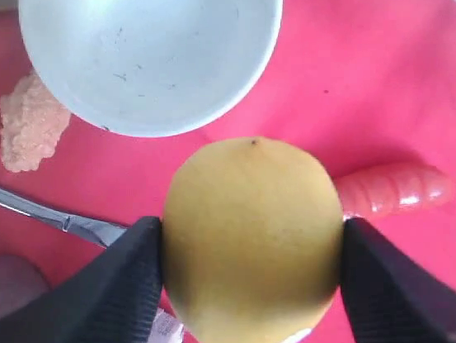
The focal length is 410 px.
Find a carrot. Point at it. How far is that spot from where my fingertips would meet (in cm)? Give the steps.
Where the fingertips would meet: at (255, 247), depth ≈ 12.0 cm
Carrot: at (378, 191), depth ≈ 22.1 cm
Ahead = object depth - fingertip depth = 22.1 - 12.0 = 10.1 cm
Right of the fingertips ≈ 6.8 cm
Down from the fingertips ≈ -0.2 cm
Straight-line distance = √(ahead² + right² + down²) = √(10.1² + 6.8² + (-0.2)²) = 12.2 cm
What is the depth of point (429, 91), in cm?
23.7
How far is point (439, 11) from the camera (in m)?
0.230
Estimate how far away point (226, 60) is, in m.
0.233
